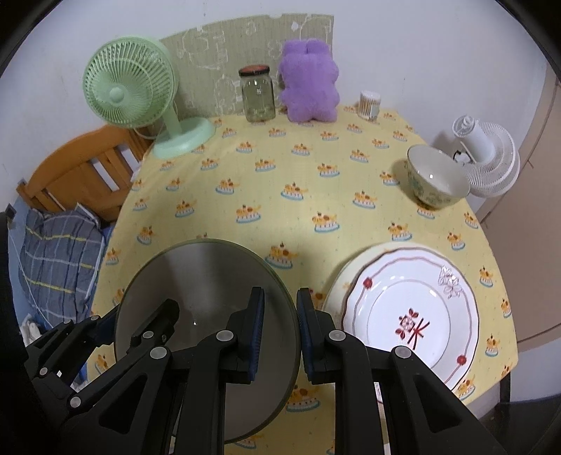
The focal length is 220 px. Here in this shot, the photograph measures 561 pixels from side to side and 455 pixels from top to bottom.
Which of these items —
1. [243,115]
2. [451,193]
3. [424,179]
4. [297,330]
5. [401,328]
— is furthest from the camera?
[243,115]

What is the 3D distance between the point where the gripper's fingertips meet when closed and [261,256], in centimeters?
15.8

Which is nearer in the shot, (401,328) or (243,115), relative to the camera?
(401,328)

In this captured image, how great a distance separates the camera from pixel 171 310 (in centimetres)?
13.5

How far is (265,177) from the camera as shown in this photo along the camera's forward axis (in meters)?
0.36

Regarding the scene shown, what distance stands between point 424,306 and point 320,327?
0.20m

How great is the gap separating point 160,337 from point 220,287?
59 mm

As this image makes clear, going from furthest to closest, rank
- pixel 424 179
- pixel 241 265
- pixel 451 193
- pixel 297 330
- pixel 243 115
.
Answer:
1. pixel 243 115
2. pixel 451 193
3. pixel 424 179
4. pixel 241 265
5. pixel 297 330

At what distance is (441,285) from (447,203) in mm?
138

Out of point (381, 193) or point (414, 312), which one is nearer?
point (414, 312)

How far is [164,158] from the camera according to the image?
16.96 inches

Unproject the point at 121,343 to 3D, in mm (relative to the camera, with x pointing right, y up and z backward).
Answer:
(-107, -70, -104)

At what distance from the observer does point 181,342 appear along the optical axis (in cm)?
14.4

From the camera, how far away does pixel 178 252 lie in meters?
0.14

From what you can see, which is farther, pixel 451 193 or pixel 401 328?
pixel 451 193

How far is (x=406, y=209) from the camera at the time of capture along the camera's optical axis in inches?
12.08

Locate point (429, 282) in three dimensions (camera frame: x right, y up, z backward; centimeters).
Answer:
(18.0, -5.1, -21.0)

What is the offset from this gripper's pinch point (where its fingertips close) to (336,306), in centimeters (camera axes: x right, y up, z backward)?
(5.6, -3.0, -7.3)

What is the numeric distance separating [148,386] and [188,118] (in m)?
0.65

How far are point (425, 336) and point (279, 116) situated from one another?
0.55m

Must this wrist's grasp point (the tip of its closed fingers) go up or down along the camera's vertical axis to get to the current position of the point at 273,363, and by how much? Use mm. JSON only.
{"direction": "down", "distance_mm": 36}

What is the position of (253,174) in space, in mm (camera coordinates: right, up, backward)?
(-45, 116, -369)

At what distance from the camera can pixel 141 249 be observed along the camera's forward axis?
30.4 cm

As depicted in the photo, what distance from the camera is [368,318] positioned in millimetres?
203

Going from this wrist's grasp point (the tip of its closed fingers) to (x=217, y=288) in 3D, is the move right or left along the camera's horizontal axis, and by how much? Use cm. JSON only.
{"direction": "left", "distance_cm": 4.6}

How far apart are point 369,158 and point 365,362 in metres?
0.40

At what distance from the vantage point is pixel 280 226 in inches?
12.07
